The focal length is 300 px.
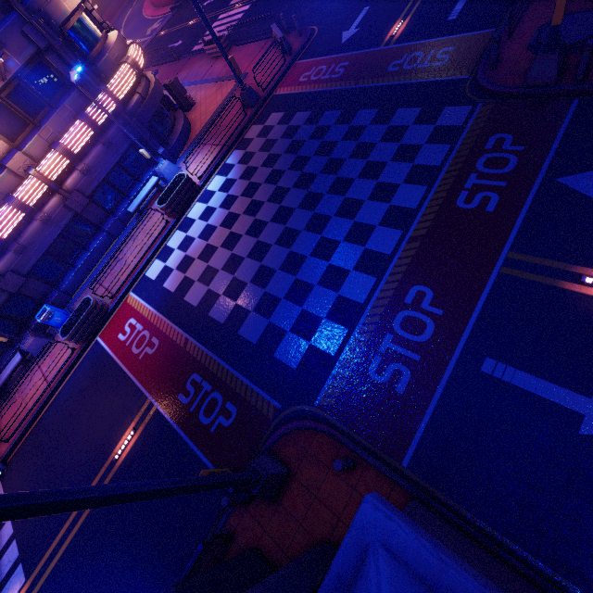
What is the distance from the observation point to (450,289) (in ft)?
26.5

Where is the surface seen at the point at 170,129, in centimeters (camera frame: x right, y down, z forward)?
(-781, -1041, 1845)

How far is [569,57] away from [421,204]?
6.43 meters

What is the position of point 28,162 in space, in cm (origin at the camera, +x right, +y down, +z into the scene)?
(-1222, -610, 1351)

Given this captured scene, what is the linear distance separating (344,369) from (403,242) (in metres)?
4.36

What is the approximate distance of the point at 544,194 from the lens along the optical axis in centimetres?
807

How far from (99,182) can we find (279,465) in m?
16.7

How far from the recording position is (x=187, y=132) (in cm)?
1903

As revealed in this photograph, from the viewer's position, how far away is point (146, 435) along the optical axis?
10430mm

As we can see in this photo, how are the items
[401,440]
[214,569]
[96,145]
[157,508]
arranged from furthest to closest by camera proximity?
[96,145], [157,508], [401,440], [214,569]

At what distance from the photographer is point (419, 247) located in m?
9.00

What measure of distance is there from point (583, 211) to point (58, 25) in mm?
20778

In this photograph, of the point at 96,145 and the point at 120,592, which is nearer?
the point at 120,592

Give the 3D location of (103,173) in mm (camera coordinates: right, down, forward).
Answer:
(-10354, -6580, 15891)

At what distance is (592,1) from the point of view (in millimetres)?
9891

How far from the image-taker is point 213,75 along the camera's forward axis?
71.7ft

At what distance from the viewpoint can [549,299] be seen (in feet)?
22.9

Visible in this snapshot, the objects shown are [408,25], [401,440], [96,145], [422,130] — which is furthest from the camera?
[96,145]

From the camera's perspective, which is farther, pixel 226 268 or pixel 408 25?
pixel 408 25

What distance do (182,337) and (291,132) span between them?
36.2 feet

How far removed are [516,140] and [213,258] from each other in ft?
37.9

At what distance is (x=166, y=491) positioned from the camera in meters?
4.88

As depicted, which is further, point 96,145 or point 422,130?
point 96,145
